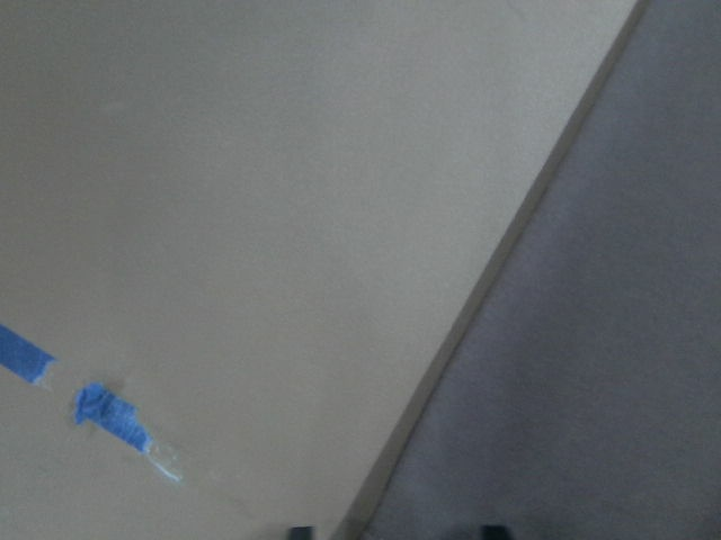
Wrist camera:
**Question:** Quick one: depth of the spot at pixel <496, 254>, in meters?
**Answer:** 0.162 meters

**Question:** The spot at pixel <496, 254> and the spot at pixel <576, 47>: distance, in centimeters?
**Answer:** 7.0 centimeters

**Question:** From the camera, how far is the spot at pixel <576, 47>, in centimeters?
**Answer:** 16.4 centimeters

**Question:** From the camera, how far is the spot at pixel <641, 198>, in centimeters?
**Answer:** 16.3 centimeters

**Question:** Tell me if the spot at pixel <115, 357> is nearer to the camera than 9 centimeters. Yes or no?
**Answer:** no

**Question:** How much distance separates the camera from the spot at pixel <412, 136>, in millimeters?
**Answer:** 162 millimeters

